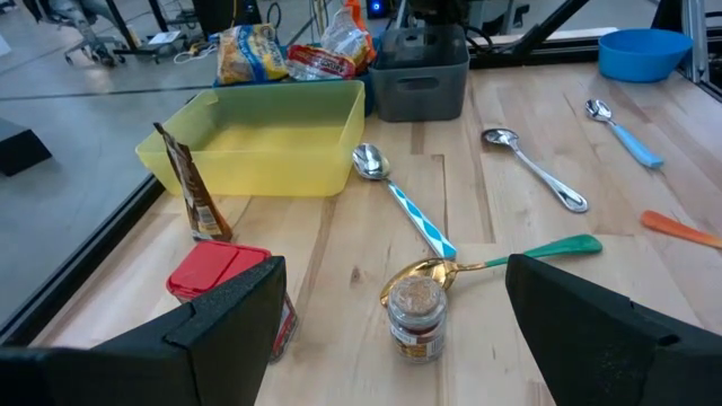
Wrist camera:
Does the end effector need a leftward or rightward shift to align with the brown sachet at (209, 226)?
Pretty sure it's left.

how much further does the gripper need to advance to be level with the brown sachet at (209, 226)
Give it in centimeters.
About 23.4 cm, forward only.

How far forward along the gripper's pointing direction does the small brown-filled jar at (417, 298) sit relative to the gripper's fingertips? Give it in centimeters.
Approx. 10.7 cm.

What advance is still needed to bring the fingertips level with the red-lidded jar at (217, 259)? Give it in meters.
Roughly 0.128 m ahead of the tips.

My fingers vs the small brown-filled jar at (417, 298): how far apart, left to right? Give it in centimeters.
2.4 cm right to line up with the small brown-filled jar at (417, 298).

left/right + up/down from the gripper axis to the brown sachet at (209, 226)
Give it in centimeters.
To center the brown sachet at (209, 226) on the tool axis, the gripper moves 16.4 cm left and 8.6 cm down.

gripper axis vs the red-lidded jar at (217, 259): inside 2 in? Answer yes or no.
no

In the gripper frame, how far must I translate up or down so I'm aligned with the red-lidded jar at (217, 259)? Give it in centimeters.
The up/down move of the end effector in its own frame that lines it up with the red-lidded jar at (217, 259) is 6.6 cm down.

